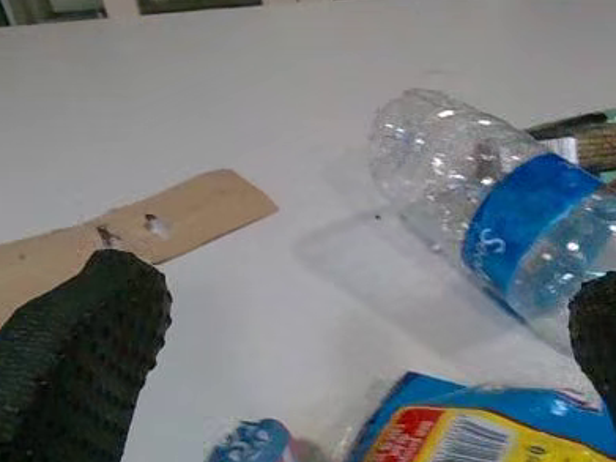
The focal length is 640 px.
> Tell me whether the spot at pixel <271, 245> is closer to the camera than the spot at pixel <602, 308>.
no
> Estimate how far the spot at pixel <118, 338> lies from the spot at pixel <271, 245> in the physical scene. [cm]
19.0
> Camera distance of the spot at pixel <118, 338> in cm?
8.3
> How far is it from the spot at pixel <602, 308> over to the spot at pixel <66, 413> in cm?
7.5
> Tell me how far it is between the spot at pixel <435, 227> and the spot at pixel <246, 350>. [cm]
8.1
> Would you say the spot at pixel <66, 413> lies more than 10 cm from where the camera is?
no
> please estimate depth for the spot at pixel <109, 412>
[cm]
7.9
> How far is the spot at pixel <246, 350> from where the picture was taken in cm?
22.0
